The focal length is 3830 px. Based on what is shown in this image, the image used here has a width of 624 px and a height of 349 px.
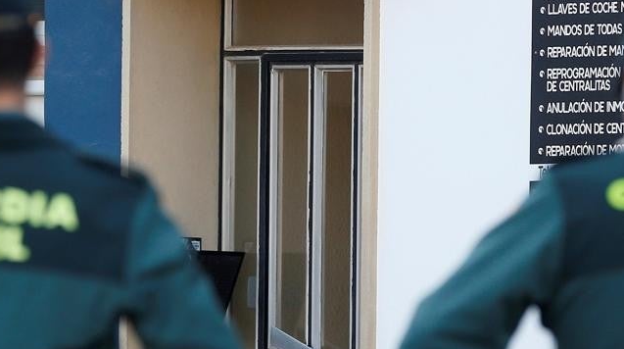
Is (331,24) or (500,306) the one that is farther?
(331,24)

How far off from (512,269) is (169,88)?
45.1ft

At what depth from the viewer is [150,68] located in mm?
19780

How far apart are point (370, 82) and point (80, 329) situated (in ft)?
42.1

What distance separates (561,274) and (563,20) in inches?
458

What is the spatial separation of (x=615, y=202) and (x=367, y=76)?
12.3m

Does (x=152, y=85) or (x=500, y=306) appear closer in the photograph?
(x=500, y=306)

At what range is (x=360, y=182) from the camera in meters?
19.6

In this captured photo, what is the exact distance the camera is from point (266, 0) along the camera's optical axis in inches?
820

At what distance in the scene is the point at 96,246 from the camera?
590cm

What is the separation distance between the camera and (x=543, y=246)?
20.9 ft

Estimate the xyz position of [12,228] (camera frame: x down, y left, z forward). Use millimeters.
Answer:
(83, 457, 5825)

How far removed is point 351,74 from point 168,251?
14516mm

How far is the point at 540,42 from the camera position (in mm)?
18091

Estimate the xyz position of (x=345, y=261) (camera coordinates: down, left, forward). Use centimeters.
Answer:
(47, -18, 2068)

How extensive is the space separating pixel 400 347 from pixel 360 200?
12331 mm

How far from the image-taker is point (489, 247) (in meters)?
6.54

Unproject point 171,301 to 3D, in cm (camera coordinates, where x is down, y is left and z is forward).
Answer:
(20, 22, 597)

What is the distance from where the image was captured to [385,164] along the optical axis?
735 inches

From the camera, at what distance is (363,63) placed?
1884cm

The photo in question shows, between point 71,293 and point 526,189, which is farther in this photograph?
point 526,189
